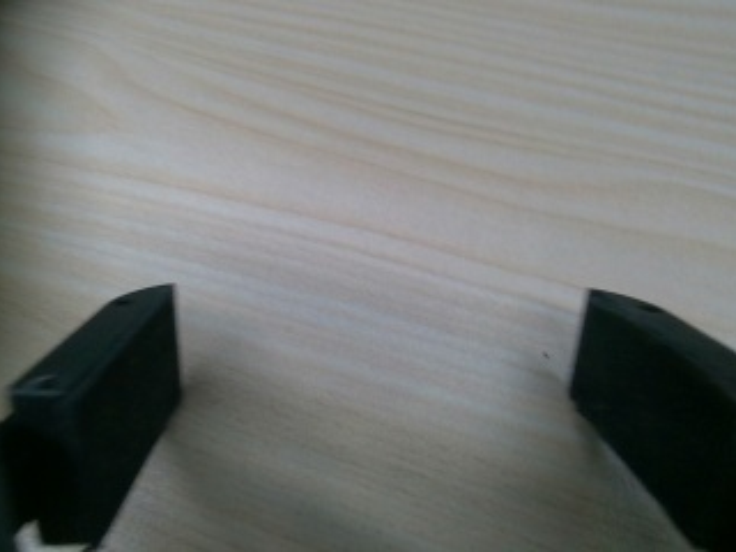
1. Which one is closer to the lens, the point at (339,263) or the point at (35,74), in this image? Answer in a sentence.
Comparing how far the point at (339,263) and the point at (35,74) are from the camera, the nearer is the point at (339,263).
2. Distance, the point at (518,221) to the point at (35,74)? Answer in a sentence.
The actual distance between the point at (518,221) and the point at (35,74) is close to 14.4 cm.
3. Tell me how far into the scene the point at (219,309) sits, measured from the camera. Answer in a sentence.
The camera sees the point at (219,309) at a depth of 10.7 cm.
